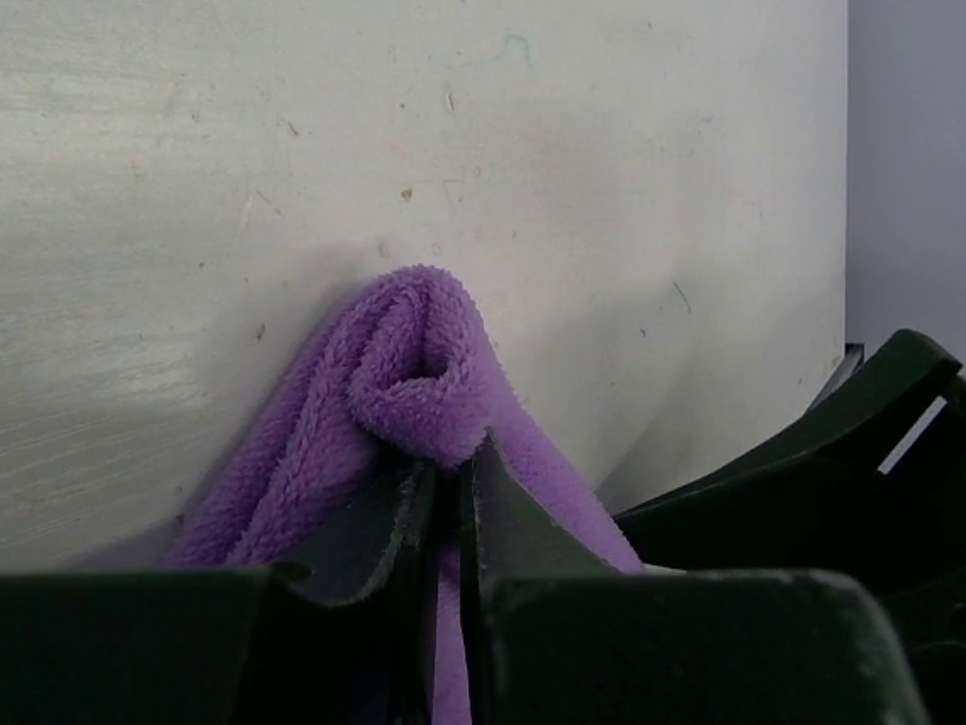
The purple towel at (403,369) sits 0.030 m from the gripper's fingertips.
